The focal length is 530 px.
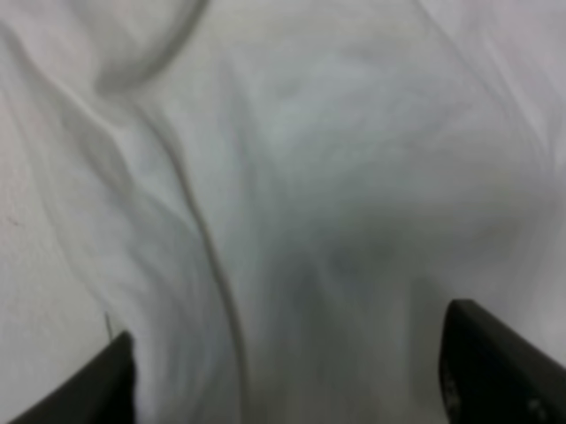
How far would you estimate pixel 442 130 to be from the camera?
149 mm

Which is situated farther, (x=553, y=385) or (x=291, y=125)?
(x=291, y=125)

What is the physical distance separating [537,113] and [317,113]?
6.6cm

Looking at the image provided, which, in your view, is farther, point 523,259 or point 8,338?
point 523,259

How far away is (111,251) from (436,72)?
0.314ft

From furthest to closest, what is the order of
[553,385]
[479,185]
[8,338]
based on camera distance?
[479,185], [8,338], [553,385]

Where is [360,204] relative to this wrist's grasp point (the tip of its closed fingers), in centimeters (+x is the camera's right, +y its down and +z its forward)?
(1.6, -3.3, 2.3)

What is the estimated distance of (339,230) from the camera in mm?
148

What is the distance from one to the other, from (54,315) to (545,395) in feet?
0.328

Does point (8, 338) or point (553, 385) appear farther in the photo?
point (8, 338)

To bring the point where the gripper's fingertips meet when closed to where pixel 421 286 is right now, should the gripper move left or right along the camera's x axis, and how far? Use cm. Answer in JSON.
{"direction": "right", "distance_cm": 3.5}

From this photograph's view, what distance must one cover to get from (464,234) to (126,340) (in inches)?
3.77

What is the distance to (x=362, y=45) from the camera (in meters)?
0.139

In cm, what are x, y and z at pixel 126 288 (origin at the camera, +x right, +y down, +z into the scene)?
(-3.7, 1.7, 12.3)

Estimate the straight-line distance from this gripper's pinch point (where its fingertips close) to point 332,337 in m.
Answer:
0.028

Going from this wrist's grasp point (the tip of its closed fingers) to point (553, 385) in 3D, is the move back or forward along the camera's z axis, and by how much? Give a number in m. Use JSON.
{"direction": "back", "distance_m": 0.037}

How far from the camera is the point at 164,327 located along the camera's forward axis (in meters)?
0.121

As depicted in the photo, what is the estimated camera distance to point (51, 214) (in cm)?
12.3

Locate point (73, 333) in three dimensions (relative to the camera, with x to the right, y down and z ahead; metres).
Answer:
(-0.049, 0.027, 0.124)

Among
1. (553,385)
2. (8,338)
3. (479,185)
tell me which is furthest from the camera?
(479,185)

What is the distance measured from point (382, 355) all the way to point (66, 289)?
0.086 m

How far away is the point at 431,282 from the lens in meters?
0.153

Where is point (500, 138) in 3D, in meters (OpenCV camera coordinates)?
(0.060, -0.022, 0.153)

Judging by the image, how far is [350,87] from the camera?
0.140 m

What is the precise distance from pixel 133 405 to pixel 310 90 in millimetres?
85

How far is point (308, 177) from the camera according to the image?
0.463 feet

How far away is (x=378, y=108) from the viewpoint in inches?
5.62
